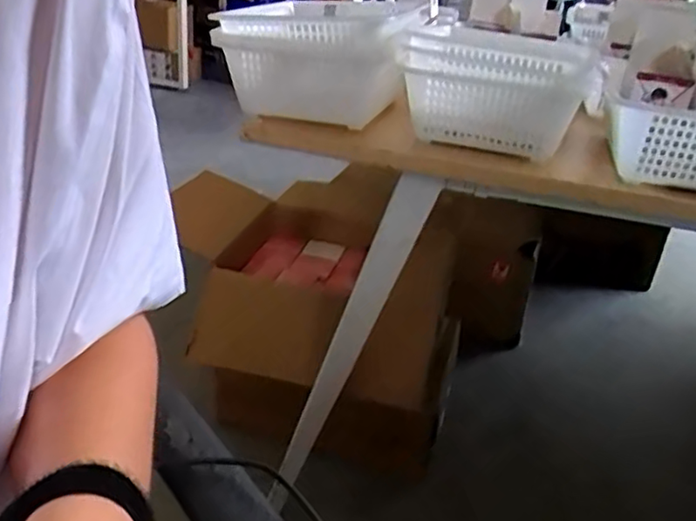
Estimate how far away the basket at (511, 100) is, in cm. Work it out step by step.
Edges: (399, 59), (591, 90)
Real span: about 28.5 cm
Span in the image = sqrt((591 - 399)^2 + (90 - 59)^2) = 194 px
Focal length: about 640 px
Distance = focal length * real span / span in the image = 640 * 28.5 / 194 = 94.0 cm
